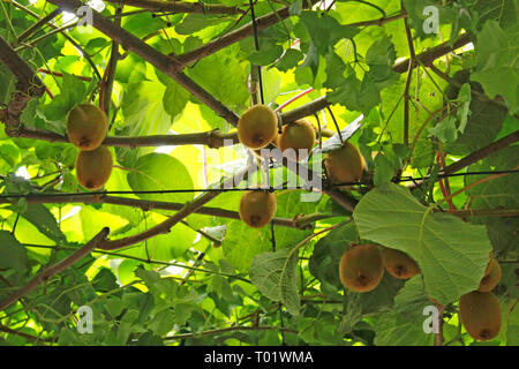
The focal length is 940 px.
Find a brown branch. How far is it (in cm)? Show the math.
Pixel: (141, 140)
Opposite edges: (7, 133), (238, 142)
Apparent span = sqrt((238 - 7)^2 + (142 - 133)^2) = 231 px
True span ≈ 29.8 cm
Distance from the camera = focal length * true span / apparent span = 940 * 29.8 / 231 = 121.3 cm
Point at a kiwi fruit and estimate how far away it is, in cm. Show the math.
Pixel: (480, 315)
Opposite edges: (473, 291), (488, 339)
Apparent span = sqrt((488 - 473)^2 + (339 - 291)^2) = 50 px
True span ≈ 6.1 cm
Distance from the camera = focal length * true span / apparent span = 940 * 6.1 / 50 = 114.7 cm
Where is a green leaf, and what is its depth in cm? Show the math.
Pixel: (426, 240)
Opposite edges: (362, 197), (481, 277)
Apparent span = sqrt((481 - 362)^2 + (277 - 197)^2) = 143 px
True span ≈ 15.7 cm
Distance from the camera = focal length * true span / apparent span = 940 * 15.7 / 143 = 103.2 cm
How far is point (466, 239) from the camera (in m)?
1.031
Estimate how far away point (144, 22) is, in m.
1.388
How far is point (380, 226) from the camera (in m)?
1.024
